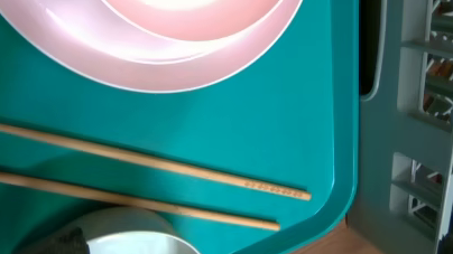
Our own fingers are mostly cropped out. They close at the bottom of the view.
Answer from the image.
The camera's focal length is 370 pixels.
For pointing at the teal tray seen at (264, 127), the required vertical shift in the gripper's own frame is down.
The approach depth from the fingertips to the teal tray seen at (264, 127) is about 18.2 cm.
